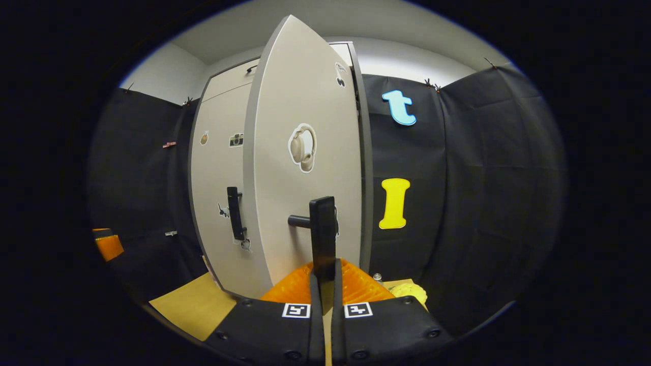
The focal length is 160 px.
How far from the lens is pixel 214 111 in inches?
7.61
